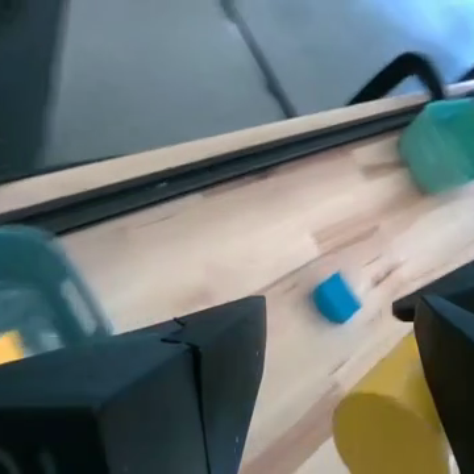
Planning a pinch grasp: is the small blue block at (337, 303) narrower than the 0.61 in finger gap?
no
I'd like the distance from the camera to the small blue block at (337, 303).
0.371 m
